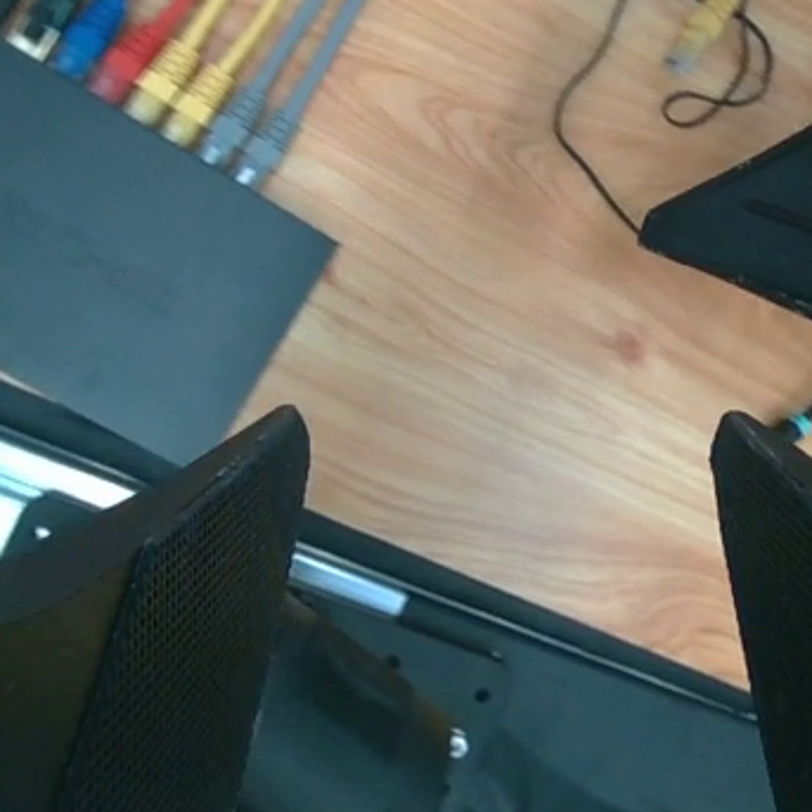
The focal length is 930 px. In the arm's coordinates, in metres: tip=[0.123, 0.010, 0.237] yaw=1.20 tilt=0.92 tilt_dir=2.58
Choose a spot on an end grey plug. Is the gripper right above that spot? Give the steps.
End grey plug: pixel (235, 119)
Spot straight below the gripper: (377, 376)
Offset right in the image ~ -0.056 m
Offset up in the image ~ 0.096 m
Image right, in the arm's axes = (cos(yaw), sin(yaw)) = (cos(1.20), sin(1.20)) = (0.362, 0.932)
Image up, in the arm's axes = (-sin(yaw), cos(yaw)) = (-0.932, 0.362)
Move = offset right * image right + offset up * image up = -0.056 * (0.362, 0.932) + 0.096 * (-0.932, 0.362) = (-0.110, -0.017) m
Target = tip + move = (0.123, 0.010) + (-0.110, -0.017) = (0.013, -0.007) m
Length of the move = sqrt((-0.110)**2 + (-0.017)**2) = 0.111 m
Lined up (within 0.02 m)? 0.111 >= 0.02, so no
